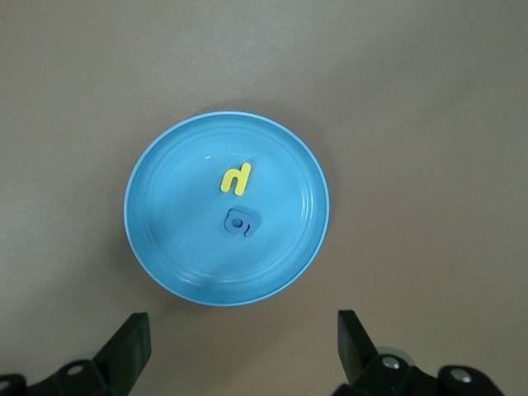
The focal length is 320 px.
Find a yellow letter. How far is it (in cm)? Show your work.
Pixel: (240, 177)
Opposite edges: (224, 173), (248, 181)
Apparent span = √((248 − 224)² + (181 − 173)²) = 25 px
Actual span ≈ 2.4 cm
Depth = focal length × actual span / apparent span = 320 × 2.4 / 25 = 30.7 cm
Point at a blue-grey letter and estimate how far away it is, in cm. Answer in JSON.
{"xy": [240, 221], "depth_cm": 33.2}
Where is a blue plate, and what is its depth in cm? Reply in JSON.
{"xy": [177, 256], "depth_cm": 33.0}
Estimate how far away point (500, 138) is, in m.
0.361
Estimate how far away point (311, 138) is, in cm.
32.7
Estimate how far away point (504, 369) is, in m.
0.462
